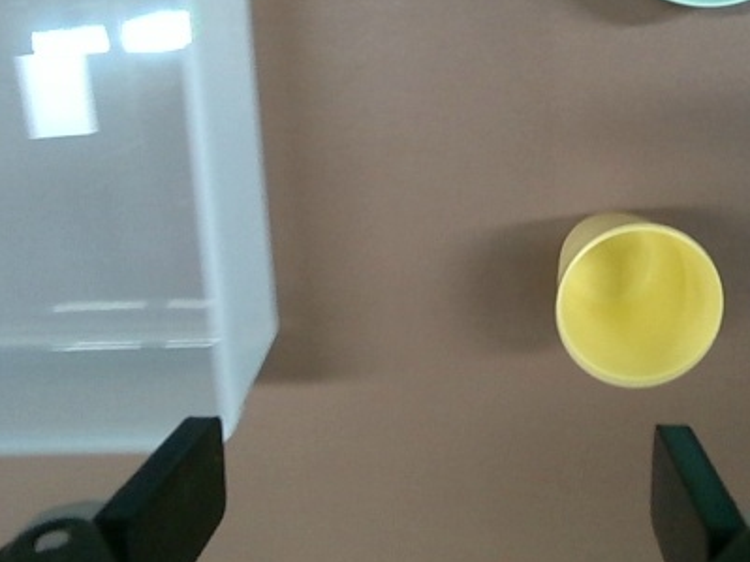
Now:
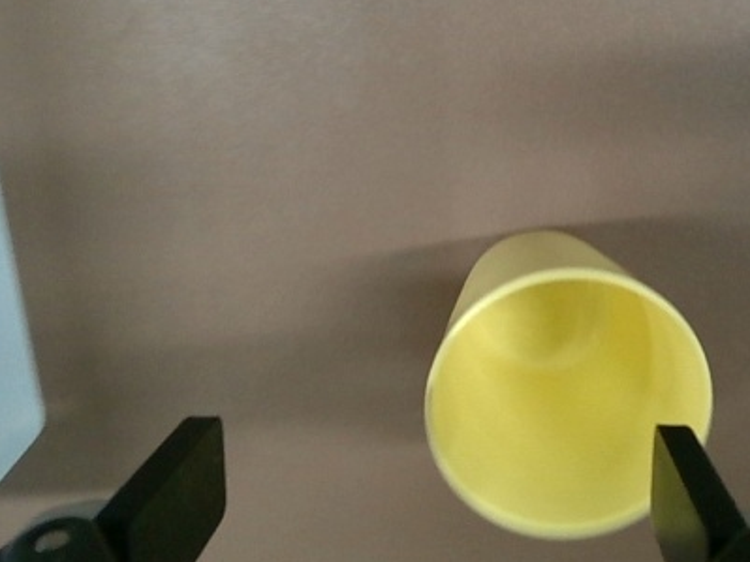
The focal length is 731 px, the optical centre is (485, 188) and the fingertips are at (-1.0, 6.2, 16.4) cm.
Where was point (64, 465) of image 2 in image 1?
[288, 365]
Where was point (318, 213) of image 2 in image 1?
[468, 197]
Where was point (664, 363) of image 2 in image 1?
[693, 293]
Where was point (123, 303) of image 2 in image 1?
[336, 254]
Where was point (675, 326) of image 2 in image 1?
[701, 262]
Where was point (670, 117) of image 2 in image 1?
[699, 140]
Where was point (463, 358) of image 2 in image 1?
[566, 292]
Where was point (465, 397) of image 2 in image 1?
[572, 313]
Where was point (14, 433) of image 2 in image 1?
[261, 343]
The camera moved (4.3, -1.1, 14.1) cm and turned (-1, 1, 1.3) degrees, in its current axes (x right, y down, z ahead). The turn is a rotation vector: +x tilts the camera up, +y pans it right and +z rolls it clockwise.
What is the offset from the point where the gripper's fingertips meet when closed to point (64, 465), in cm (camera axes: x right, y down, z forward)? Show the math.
Match in image 1: (288, 365)
Lens distortion: small
With the camera's turn undone = (288, 365) rotated by (1, -1, -1.3) degrees = (279, 357)
Parallax in x = 279 - 64 = 215 px
Pixels from centre = 279 - 485 = -206 px
Depth = (focal length · move right - pixels from centre · move ahead) / parallax = (731 · 4.3 - (-206) · 14.1) / 215 = (3143.3 - (-2904.6)) / 215 = 6047.9 / 215 = 28.1 cm
Right of the camera ≈ -16.4 cm
Down from the camera ≈ 10.8 cm
From the fingertips = (right, down, depth) - fingertips = (-16.4, 10.8, 28.1) - (-1.0, 6.2, 16.4) = (-15.4, 4.6, 11.7) cm
Between the fingers? no
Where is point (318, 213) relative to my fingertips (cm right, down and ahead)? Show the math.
Match in image 1: (468, 197)
Lens distortion: small
With the camera's turn undone = (468, 197) rotated by (1, -1, -1.3) degrees = (455, 185)
Parallax in x = 455 - 318 = 137 px
Pixels from centre = 455 - 485 = -30 px
Depth = (focal length · move right - pixels from centre · move ahead) / parallax = (731 · 4.3 - (-30) · 14.1) / 137 = (3143.3 - (-423)) / 137 = 3566.3 / 137 = 26.0 cm
Right of the camera = (x - centre x) · depth / focal length = (318 - 485) · 26.0 / 731 = -5.9 cm
Down from the camera = (y - centre y) · depth / focal length = (213 - 188) · 26.0 / 731 = 0.9 cm
From the fingertips = (right, down, depth) - fingertips = (-5.9, 0.9, 26.0) - (-1.0, 6.2, 16.4) = (-4.9, -5.3, 9.6) cm
Between the fingers? no
